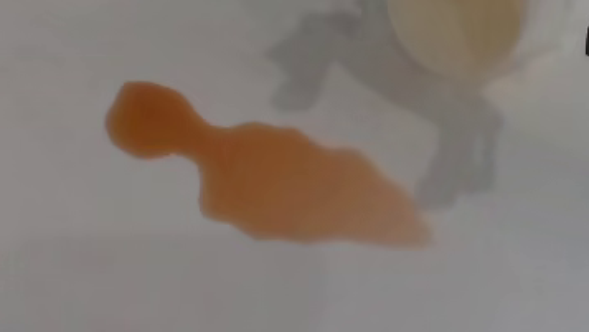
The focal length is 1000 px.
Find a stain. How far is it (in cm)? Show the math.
Pixel: (273, 182)
Edge pixels: (108, 130), (430, 233)
Apparent span = √((430 - 108)² + (233 - 130)²) = 338 px
Real span ≈ 11.8 cm
Depth = focal length · real span / apparent span = 1000 · 11.8 / 338 = 34.9 cm
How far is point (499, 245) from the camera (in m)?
0.365
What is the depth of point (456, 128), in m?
0.409
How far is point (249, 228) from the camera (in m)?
0.335
